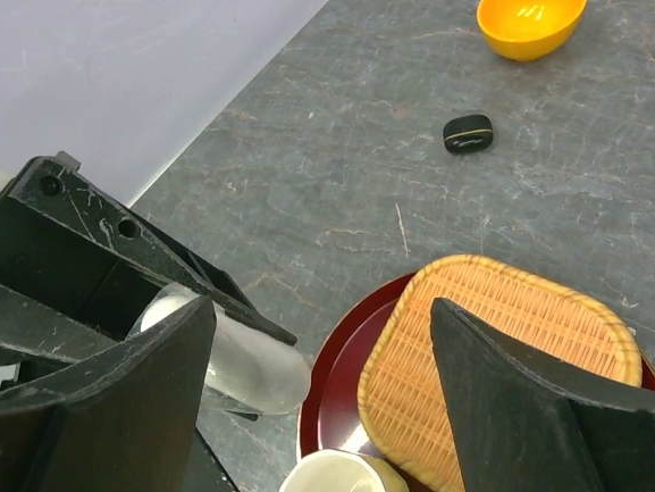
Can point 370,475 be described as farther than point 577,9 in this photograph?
No

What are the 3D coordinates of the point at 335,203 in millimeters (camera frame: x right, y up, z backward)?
(10, 51, -541)

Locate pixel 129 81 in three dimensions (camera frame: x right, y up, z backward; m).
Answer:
(-0.293, 0.244, -0.653)

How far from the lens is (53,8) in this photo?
0.547m

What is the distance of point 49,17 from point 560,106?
2.043 feet

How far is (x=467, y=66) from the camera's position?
560mm

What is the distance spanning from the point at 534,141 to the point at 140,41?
1.799 ft

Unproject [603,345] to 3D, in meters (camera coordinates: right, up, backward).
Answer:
(0.221, -0.080, -0.352)

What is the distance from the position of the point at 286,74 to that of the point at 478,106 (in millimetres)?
301

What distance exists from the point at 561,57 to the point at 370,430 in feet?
1.533

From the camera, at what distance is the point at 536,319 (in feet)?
1.256

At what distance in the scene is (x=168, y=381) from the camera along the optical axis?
10.7 cm

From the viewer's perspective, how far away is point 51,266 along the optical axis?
0.604 feet

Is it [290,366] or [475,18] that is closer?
[290,366]

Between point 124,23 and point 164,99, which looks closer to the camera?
point 124,23

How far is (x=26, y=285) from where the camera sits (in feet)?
0.585

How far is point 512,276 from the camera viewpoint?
39.5 cm

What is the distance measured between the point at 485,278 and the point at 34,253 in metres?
0.351

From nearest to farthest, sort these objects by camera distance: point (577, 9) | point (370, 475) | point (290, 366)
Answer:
point (290, 366) < point (370, 475) < point (577, 9)

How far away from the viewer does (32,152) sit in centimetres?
61.6

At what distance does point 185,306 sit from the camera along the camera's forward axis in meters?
0.136

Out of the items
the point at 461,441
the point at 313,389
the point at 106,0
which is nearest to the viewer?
the point at 461,441

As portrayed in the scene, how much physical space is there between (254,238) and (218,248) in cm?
5.4
